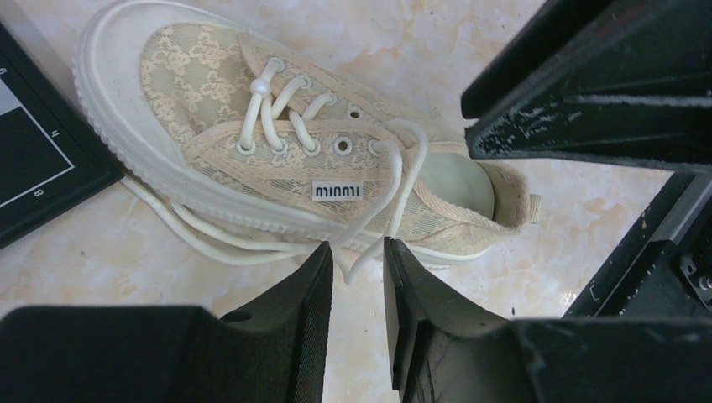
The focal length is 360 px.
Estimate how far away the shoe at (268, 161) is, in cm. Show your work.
True size ≈ 22.3 cm
Edge pixels: (75, 66), (469, 260)
Apparent size = √((469 - 75)² + (260 - 66)²) = 439 px
Depth = focal length · true size / apparent size = 360 · 22.3 / 439 = 18.3 cm
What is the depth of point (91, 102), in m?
0.17
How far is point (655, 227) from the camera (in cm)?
36.2
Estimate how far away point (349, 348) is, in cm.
22.9
